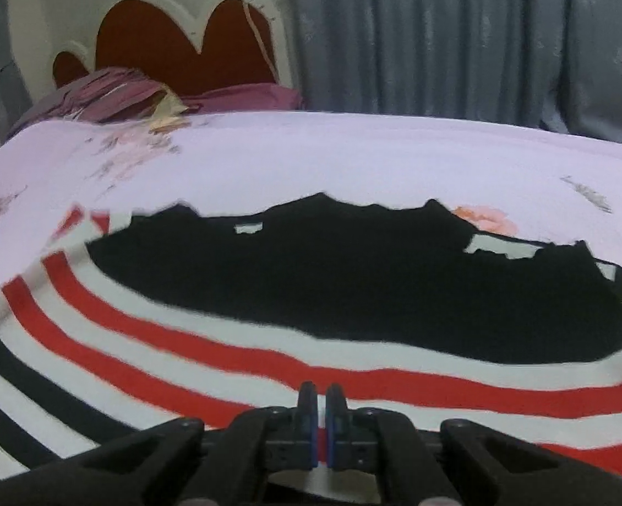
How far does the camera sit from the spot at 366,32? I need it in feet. 4.2
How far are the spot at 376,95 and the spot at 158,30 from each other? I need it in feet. 3.2
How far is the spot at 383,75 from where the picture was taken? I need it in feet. 4.4
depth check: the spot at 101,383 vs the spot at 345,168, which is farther spot at 345,168
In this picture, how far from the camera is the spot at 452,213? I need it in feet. 1.0
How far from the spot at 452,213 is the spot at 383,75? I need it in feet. 4.0
